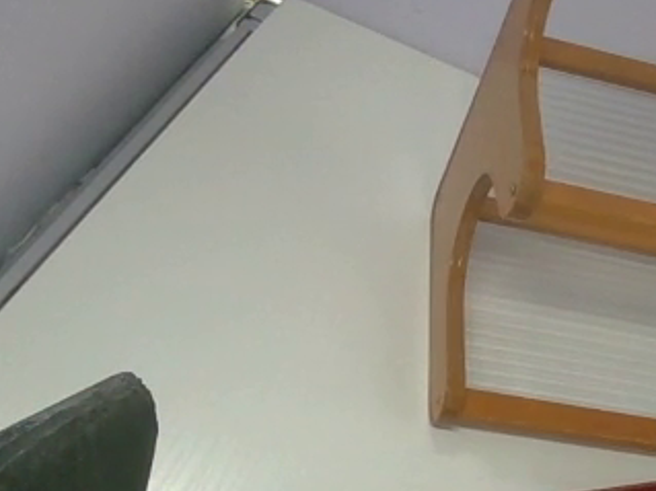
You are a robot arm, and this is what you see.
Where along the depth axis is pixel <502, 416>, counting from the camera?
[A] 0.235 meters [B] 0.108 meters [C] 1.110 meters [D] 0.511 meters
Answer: D
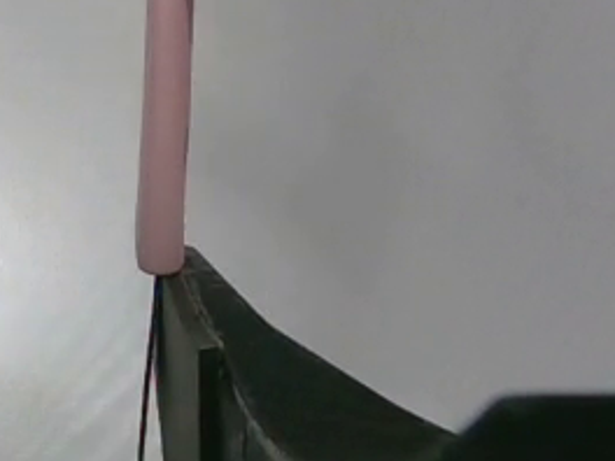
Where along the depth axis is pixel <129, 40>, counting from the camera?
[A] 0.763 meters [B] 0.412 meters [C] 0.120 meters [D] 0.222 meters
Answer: D
